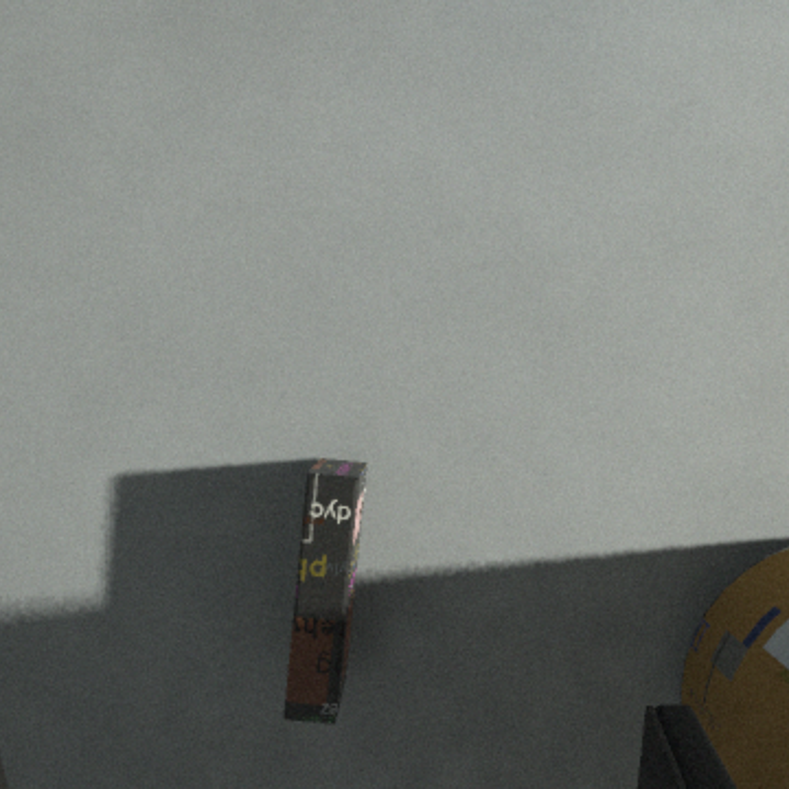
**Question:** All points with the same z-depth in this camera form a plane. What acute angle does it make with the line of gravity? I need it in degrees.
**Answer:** 87 degrees

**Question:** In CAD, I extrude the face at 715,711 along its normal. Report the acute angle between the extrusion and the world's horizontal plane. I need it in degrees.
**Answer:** 0 degrees

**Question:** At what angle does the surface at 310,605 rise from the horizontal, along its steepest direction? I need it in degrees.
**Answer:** 1 degree

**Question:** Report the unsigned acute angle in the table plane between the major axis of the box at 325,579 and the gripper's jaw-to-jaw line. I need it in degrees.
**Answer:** 83 degrees

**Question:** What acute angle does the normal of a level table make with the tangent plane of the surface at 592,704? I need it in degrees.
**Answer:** 90 degrees

